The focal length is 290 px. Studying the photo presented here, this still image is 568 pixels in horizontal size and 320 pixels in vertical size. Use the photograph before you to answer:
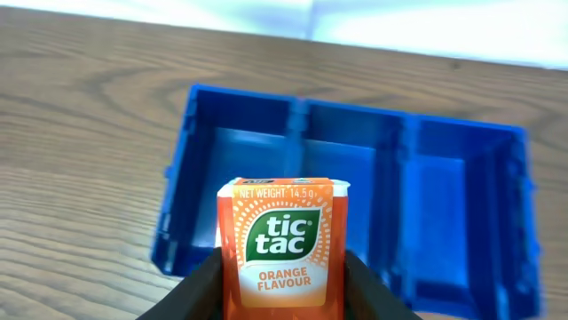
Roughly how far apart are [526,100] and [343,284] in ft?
1.351

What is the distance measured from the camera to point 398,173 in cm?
25.0

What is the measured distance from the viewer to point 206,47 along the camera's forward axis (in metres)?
0.367

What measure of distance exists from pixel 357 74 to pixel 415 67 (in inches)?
3.01

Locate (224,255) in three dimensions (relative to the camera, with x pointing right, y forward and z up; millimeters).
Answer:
(-15, 81, -27)

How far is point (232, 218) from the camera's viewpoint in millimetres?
80

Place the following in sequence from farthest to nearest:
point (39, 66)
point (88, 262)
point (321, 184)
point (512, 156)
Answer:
point (39, 66), point (88, 262), point (512, 156), point (321, 184)

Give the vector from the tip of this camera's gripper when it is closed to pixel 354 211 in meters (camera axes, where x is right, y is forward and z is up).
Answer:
(0.082, 0.210, -0.018)

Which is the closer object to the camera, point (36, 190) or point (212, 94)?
point (212, 94)

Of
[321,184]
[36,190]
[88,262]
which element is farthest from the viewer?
[36,190]

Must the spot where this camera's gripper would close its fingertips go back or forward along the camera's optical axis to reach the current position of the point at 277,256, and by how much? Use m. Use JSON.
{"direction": "back", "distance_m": 0.017}

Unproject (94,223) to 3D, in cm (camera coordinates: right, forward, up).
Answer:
(-19.5, 30.3, -6.7)

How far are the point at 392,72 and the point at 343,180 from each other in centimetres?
15.7

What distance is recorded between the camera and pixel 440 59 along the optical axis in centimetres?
36.6

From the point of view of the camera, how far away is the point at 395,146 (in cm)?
26.2

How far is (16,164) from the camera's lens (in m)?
0.321

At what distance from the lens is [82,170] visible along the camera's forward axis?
1.049 ft

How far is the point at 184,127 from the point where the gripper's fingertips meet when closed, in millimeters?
184

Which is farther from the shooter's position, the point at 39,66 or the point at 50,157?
the point at 39,66

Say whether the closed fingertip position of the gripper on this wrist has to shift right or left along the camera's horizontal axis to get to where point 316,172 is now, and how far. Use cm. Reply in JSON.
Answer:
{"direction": "right", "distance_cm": 4.2}

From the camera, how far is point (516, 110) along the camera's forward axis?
348 millimetres

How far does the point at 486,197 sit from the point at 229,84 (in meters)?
0.302

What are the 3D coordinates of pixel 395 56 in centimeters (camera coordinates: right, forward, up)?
(15.0, 36.6, 13.3)

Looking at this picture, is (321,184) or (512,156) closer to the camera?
(321,184)

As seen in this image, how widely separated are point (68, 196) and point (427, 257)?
388 millimetres

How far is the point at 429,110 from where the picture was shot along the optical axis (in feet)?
1.137

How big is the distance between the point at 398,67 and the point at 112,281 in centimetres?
40.6
